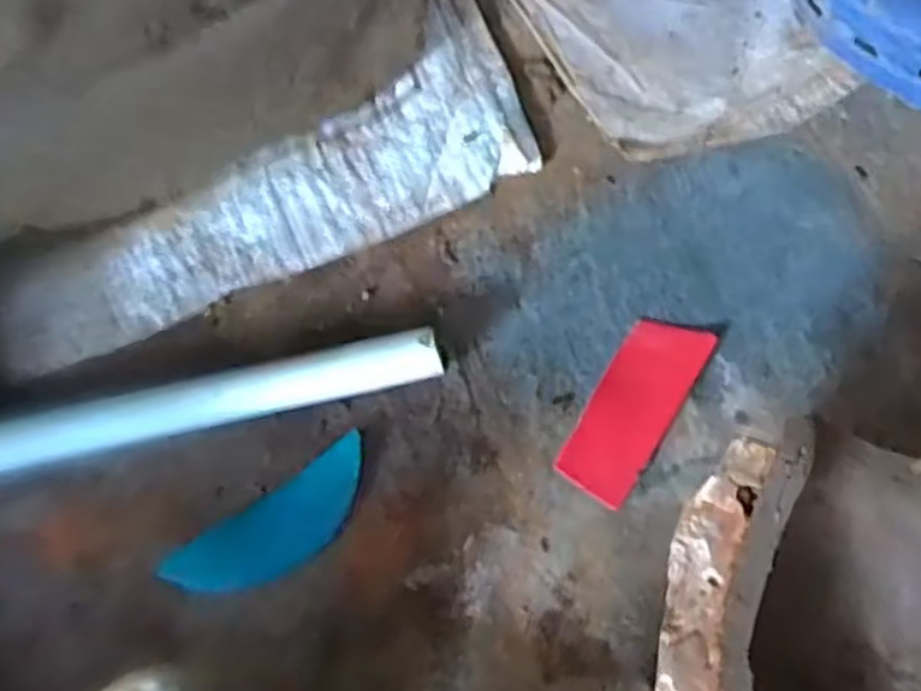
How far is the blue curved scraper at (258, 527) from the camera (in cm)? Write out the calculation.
Endpoints: (156, 575), (362, 438)
True size ≈ 13.0 cm
Size in the image = √((362 - 156)² + (575 - 438)²) = 247 px
Focal length ≈ 840 px
Distance = focal length · true size / size in the image = 840 · 13.0 / 247 = 44.2 cm
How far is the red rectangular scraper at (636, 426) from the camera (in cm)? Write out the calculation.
Endpoints: (690, 325), (590, 496)
True size ≈ 10.9 cm
Size in the image = √((690 - 590)² + (496 - 325)²) = 198 px
Distance = focal length · true size / size in the image = 840 · 10.9 / 198 = 46.2 cm
